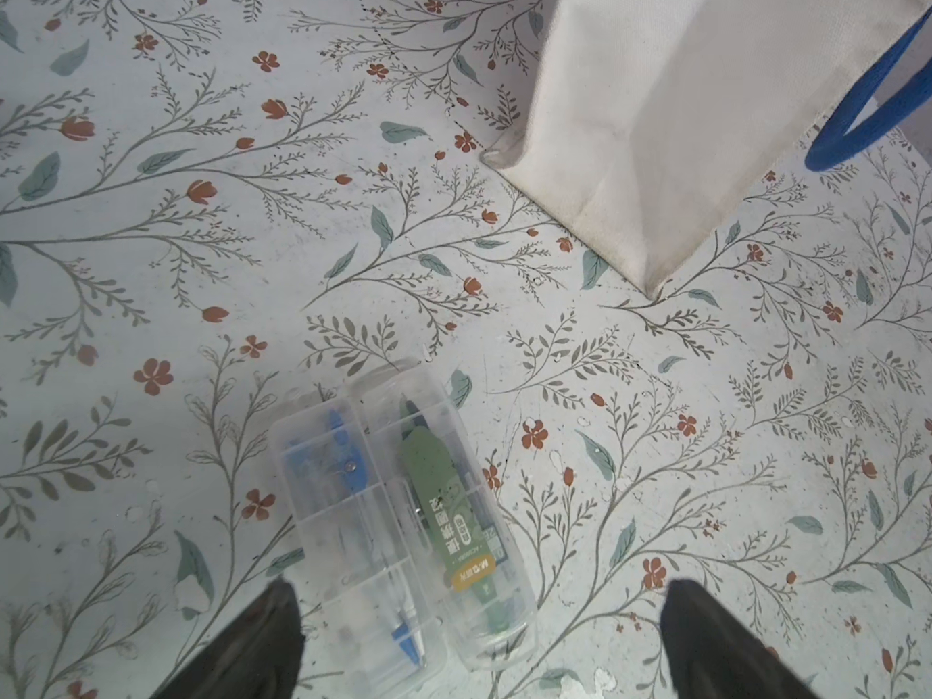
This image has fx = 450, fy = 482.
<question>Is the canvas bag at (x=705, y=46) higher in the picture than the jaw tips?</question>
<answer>yes</answer>
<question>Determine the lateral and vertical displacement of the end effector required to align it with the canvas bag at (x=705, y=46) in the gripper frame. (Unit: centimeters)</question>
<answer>9.6cm right, 10.9cm up</answer>
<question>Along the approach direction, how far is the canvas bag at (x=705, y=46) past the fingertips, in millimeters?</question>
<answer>181mm</answer>
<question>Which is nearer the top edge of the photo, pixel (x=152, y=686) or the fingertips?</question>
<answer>the fingertips</answer>
